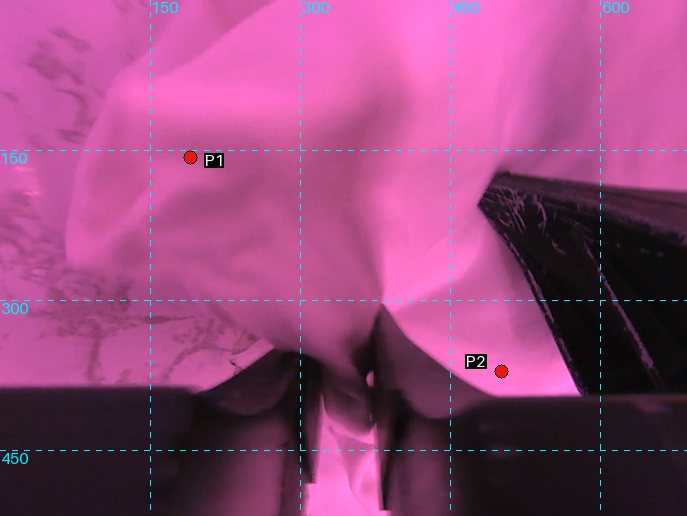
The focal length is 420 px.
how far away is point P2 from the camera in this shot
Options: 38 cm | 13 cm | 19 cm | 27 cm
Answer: 19 cm
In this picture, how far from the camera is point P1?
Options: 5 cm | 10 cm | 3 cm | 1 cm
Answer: 10 cm
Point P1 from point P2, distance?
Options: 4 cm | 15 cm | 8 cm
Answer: 15 cm
